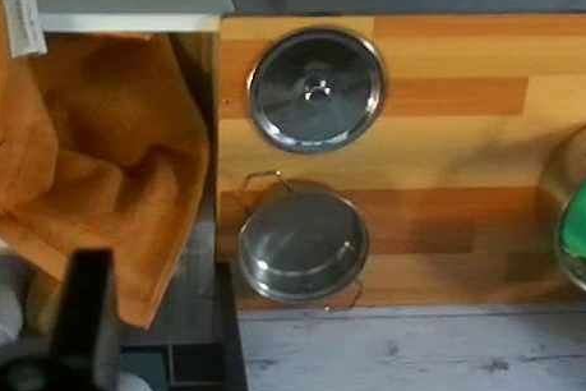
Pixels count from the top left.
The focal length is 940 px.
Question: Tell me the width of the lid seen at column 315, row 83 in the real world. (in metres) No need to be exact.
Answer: 0.10 metres.

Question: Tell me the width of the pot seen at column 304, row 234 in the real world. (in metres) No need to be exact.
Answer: 0.10 metres.

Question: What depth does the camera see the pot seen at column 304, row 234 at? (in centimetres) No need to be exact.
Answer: 71 centimetres.

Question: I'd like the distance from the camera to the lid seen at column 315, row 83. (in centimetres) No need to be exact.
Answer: 65 centimetres.

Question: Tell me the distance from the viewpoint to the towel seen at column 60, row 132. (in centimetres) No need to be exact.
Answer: 71 centimetres.

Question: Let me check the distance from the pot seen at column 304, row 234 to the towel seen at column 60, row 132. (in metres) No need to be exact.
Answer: 0.20 metres.

